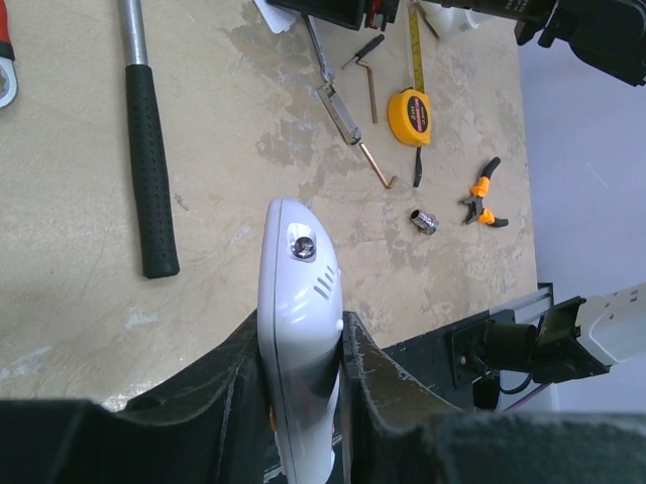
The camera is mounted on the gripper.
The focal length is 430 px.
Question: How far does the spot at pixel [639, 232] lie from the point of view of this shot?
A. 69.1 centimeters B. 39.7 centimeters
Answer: A

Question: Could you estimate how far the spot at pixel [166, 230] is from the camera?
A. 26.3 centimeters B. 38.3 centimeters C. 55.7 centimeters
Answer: A

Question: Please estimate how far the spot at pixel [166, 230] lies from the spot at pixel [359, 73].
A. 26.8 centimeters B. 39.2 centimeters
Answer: A

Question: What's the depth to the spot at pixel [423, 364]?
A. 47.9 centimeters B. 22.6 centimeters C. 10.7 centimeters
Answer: A

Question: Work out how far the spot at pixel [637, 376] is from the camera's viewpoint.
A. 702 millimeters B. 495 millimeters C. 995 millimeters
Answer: A

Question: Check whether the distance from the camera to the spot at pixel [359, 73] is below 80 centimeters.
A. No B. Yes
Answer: B

